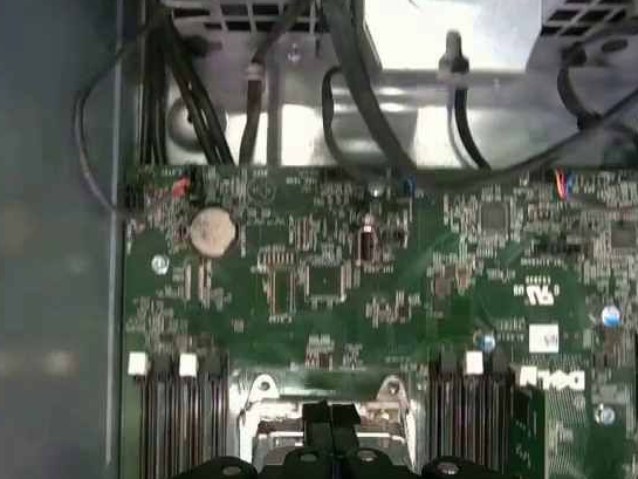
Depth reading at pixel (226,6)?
The depth is 193 millimeters.
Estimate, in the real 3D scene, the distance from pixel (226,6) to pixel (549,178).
My estimate is 154 millimeters.
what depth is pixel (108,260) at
The depth is 193 millimeters.
